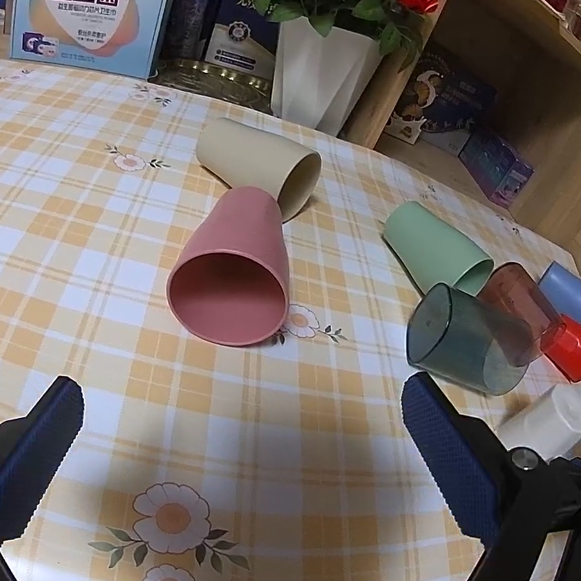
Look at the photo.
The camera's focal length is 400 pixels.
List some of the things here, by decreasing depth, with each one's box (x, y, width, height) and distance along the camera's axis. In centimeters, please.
- white vase: [272, 18, 109, 118]; 51.4 cm
- beige cup: [196, 119, 125, 103]; 33.8 cm
- green cup: [383, 201, 110, 95]; 32.6 cm
- pink cup: [166, 187, 123, 160]; 26.6 cm

